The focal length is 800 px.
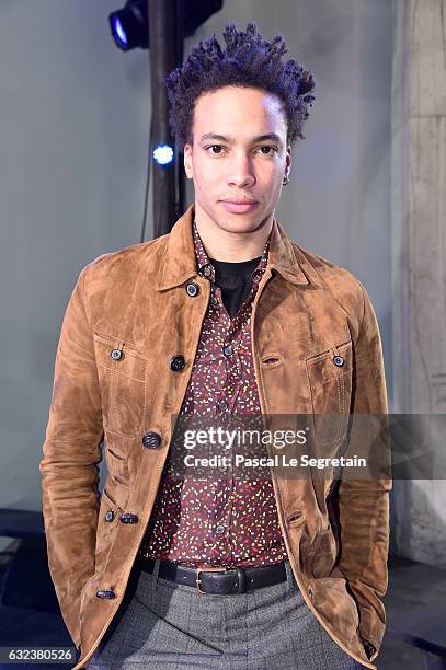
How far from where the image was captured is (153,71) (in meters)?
3.09

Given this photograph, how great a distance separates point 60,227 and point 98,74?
2.36ft

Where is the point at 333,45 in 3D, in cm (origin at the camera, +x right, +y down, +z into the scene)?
(49, -129, 357)

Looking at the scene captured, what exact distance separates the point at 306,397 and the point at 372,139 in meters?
2.42

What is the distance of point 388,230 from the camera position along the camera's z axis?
3.63m

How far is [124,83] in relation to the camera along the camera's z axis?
3705 millimetres

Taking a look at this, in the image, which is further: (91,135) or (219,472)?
(91,135)

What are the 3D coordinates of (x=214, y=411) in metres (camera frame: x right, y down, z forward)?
(-0.02, 0.13, 1.39)

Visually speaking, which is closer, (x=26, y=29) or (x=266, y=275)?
(x=266, y=275)

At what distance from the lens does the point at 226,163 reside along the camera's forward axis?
1.42m

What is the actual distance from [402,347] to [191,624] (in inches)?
93.2

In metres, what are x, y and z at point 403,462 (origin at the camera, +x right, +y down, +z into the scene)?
(0.78, 0.55, 3.46)

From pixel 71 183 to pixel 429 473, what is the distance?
2.04 metres

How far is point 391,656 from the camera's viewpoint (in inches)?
120

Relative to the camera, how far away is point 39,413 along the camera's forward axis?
12.1 ft

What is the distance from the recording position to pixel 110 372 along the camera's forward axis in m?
1.45

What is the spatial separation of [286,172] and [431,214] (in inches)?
78.8

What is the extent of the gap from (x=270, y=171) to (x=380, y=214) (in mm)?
2298

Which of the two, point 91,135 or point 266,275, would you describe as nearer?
point 266,275

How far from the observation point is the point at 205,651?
1.32 meters

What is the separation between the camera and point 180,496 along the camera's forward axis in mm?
1378
